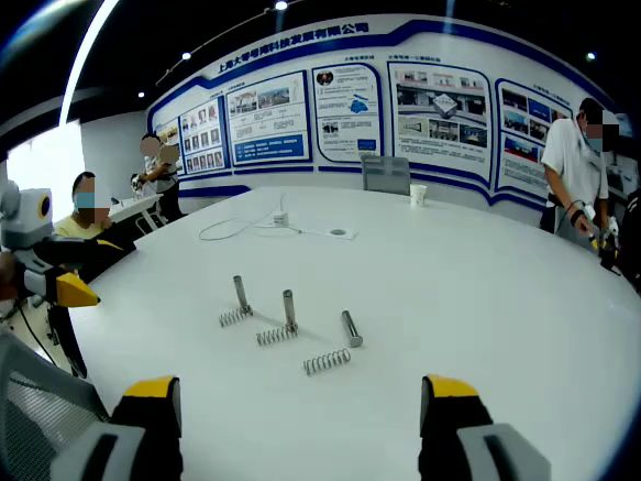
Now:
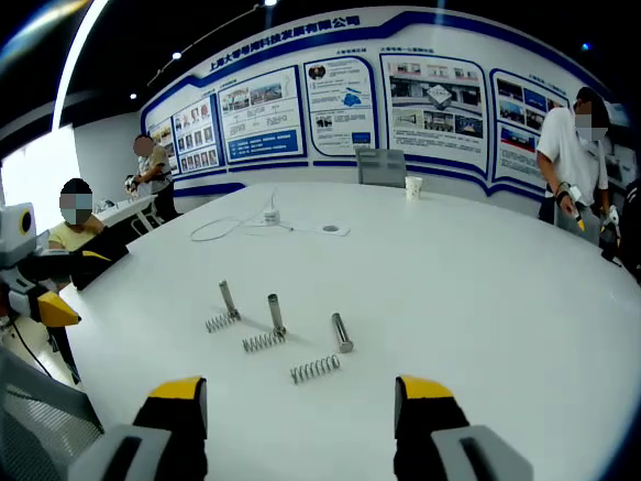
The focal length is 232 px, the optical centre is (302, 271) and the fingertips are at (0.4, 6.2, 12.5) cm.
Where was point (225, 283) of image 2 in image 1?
[239, 278]
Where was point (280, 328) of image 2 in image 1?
[293, 323]
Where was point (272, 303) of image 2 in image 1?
[286, 298]
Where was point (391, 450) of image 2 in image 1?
[417, 448]
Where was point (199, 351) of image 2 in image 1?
[210, 345]
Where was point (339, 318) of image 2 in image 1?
[349, 315]
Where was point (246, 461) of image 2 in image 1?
[260, 453]
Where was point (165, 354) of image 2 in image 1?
[176, 347]
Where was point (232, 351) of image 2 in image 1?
[246, 344]
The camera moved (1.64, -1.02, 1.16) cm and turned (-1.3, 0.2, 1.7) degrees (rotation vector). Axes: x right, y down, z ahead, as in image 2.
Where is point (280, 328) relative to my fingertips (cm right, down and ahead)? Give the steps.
In image 1: (293, 323)
Lens distortion: small
Without the rotation = (293, 323) rotated by (1.3, -0.2, -1.7) degrees = (294, 318)
Disparity in x = 294 − 280 = 14 px
Pixels from centre = 294 − 302 = -8 px
Depth = (focal length × move right − pixels from centre × move ahead) ÷ disparity = (232 × 1.64 − (-8) × 1.16) ÷ 14 = (380.48 − (-9.28)) ÷ 14 = 389.76 ÷ 14 = 27.8 cm
Right of the camera ≈ -2.6 cm
Down from the camera ≈ 7.1 cm
From the fingertips = (right, down, depth) − fingertips = (-2.6, 7.1, 27.8) − (0.4, 6.2, 12.5) = (-3.0, 0.9, 15.3) cm
Is that point where the fingertips would close? no
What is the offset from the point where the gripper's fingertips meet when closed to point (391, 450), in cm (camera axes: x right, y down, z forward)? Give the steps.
In image 1: (417, 448)
Lens distortion: too large to triangulate
Depth by eye ≈ 14.6 cm
Right of the camera ≈ 7.9 cm
Down from the camera ≈ 15.7 cm
From the fingertips = (right, down, depth) − fingertips = (7.9, 15.7, 14.6) − (0.4, 6.2, 12.5) = (7.5, 9.5, 2.1) cm
Is that point where the fingertips would close? no
